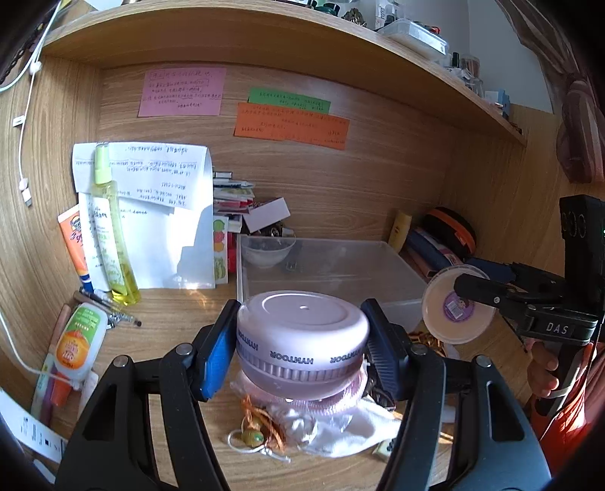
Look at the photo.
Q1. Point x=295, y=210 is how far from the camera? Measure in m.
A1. 0.459 metres

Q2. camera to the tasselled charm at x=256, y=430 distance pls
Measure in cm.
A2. 15.2 centimetres

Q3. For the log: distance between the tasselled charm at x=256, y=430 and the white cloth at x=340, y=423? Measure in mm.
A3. 76 millimetres

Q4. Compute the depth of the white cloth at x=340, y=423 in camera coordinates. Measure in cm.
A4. 13.4 centimetres

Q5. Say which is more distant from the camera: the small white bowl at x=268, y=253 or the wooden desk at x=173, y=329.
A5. the small white bowl

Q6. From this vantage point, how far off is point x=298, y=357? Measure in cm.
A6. 7.4 centimetres

